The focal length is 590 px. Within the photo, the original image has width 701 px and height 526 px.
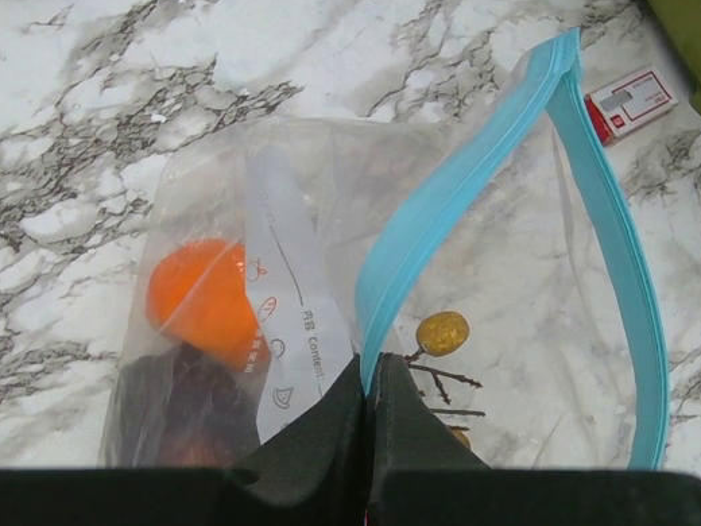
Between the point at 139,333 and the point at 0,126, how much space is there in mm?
146

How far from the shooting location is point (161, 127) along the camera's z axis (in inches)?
14.51

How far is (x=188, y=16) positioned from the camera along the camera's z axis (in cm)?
39.2

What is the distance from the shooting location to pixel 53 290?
333 millimetres

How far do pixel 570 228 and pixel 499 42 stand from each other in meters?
0.147

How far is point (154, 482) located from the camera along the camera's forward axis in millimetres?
34

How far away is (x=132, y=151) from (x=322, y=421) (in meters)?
0.306

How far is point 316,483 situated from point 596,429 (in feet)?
1.112

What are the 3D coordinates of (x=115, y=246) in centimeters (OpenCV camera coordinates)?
(-13.3, -0.9, 34.4)

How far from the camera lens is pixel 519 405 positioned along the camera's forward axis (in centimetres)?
35.3

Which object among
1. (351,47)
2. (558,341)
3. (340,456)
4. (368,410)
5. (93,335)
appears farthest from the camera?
(351,47)

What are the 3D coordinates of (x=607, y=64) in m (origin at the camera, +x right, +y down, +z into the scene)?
(0.196, -0.151, 0.435)

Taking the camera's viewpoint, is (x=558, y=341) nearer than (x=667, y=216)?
Yes

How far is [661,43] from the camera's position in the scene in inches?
17.68

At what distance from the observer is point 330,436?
0.090 metres

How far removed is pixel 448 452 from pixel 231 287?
0.725 ft

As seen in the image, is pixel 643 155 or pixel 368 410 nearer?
pixel 368 410

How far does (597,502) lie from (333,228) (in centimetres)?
33.0

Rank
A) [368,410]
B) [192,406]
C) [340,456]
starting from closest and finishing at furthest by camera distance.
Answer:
[340,456] < [368,410] < [192,406]

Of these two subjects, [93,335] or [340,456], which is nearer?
[340,456]

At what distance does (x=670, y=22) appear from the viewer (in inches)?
16.64

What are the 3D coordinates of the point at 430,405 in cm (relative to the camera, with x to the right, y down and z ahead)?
(4.9, 8.6, 34.5)

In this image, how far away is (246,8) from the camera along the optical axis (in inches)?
15.75
